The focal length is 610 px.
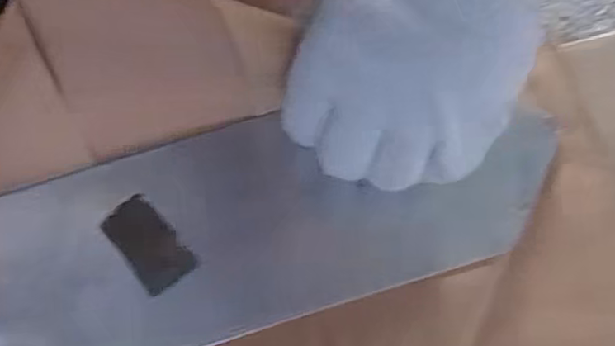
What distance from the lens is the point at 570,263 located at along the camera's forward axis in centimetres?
29.0

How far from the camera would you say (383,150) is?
0.25 metres

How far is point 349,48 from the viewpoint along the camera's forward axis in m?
0.24

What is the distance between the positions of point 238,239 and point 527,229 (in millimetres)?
134

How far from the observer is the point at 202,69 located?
28.5 cm

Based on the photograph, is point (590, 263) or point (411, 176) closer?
point (411, 176)

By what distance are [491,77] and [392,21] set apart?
4.4 cm

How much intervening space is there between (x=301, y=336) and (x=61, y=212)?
131mm

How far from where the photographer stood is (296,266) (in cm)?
27.8

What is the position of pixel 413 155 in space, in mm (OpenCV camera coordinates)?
(42, -7, 248)

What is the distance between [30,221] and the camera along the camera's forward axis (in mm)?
287

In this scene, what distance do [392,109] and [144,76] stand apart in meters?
0.12

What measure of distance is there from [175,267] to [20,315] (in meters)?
0.08

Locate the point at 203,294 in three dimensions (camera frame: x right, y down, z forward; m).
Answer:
(-0.048, 0.056, 0.273)

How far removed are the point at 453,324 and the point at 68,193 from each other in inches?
7.51

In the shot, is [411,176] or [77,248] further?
[77,248]

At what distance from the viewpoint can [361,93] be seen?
0.797 ft

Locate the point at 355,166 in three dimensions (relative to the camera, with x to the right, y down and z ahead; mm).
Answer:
(20, -3, 258)

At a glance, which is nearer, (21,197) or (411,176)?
(411,176)

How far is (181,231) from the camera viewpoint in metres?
0.28

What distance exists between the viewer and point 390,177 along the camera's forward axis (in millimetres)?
256
